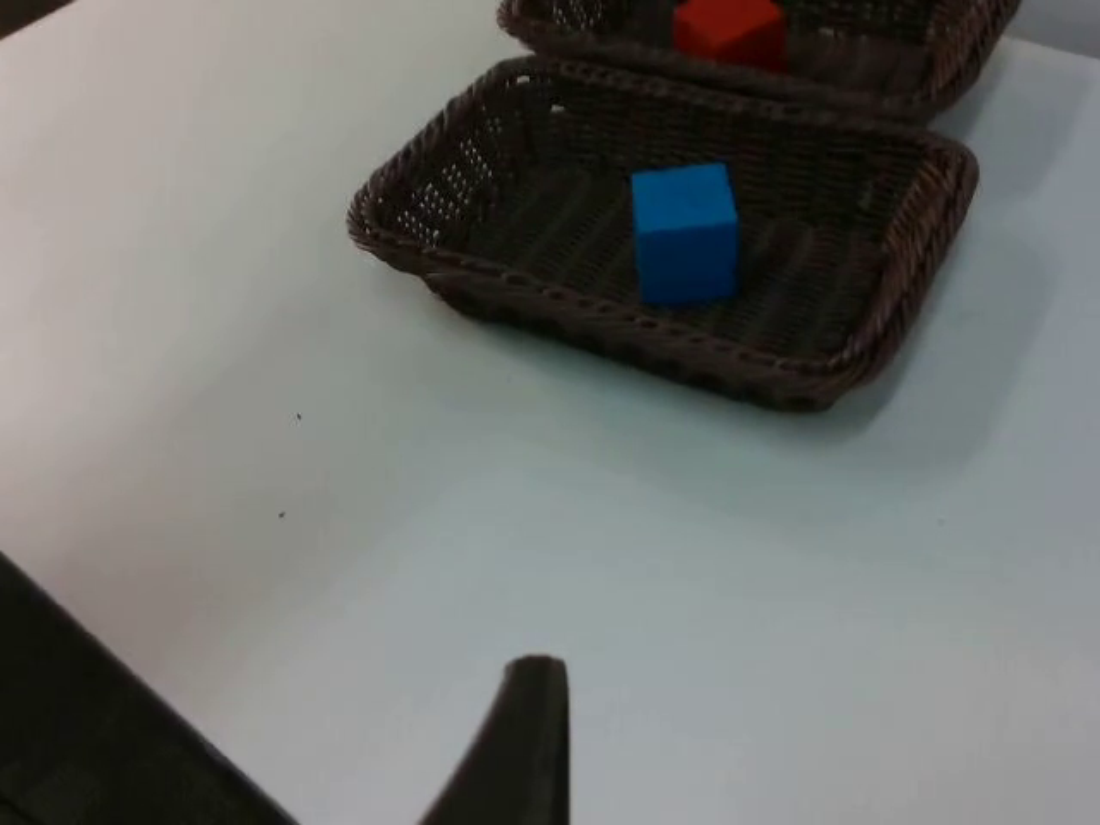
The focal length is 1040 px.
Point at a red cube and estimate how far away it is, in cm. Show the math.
Location: (743, 33)
Endpoints: (674, 36), (784, 36)
Size in the image = 784 - 674 = 110 px
Actual size ≈ 6.6 cm
Distance from the camera = focal length × actual size / size in the image = 1040 × 6.6 / 110 = 62.4 cm
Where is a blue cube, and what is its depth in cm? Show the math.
Location: (684, 213)
Endpoints: (679, 167), (692, 300)
Size in the image = √((692 - 679)² + (300 - 167)²) = 134 px
Actual size ≈ 6.9 cm
Distance from the camera = focal length × actual size / size in the image = 1040 × 6.9 / 134 = 53.6 cm
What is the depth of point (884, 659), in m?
0.423
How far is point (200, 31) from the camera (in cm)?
84.0
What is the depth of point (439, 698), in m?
0.432
